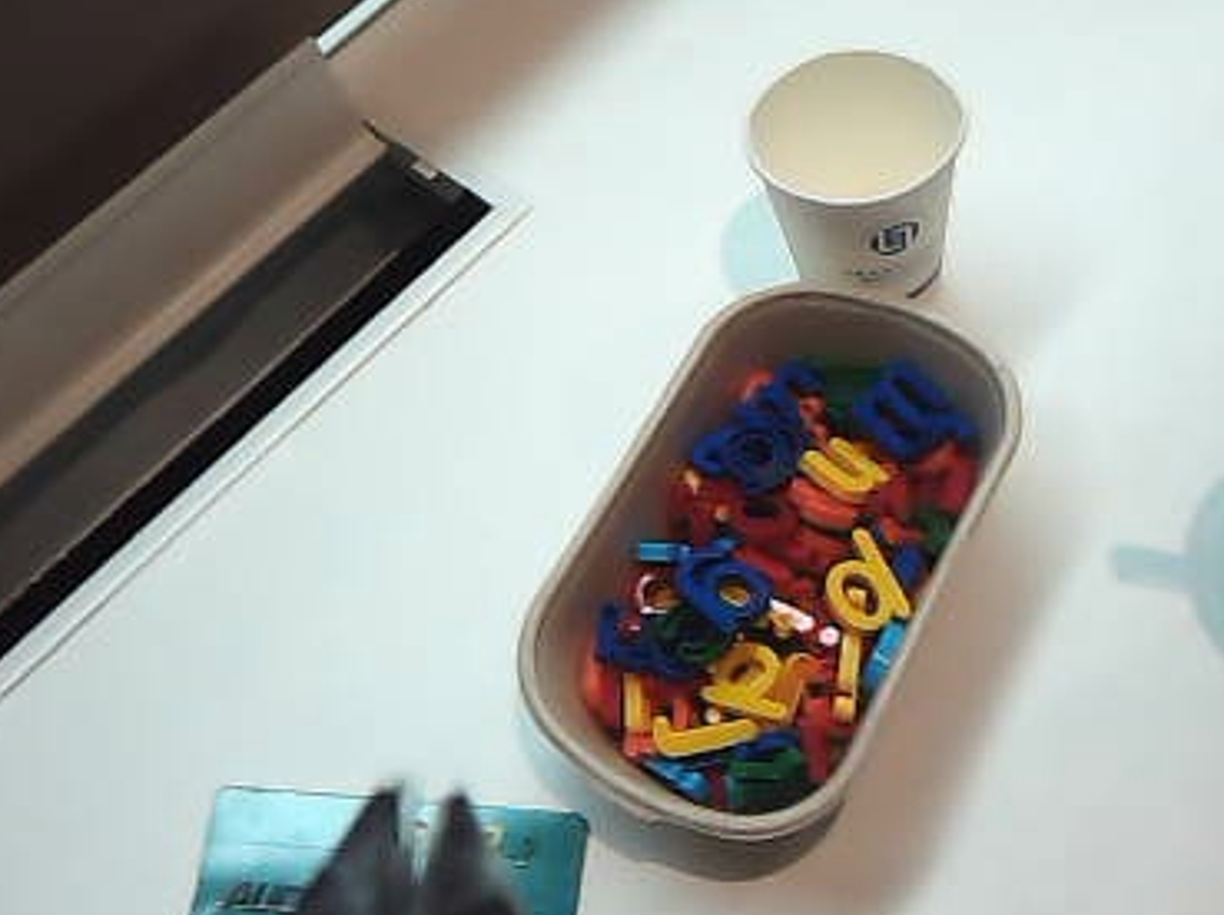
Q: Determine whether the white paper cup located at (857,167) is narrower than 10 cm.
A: yes
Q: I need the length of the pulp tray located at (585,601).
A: about 19.6 cm
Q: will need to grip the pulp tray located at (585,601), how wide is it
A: about 10.7 cm
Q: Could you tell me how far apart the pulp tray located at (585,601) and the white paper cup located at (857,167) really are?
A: about 18.0 cm
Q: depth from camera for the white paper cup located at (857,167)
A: about 53.4 cm
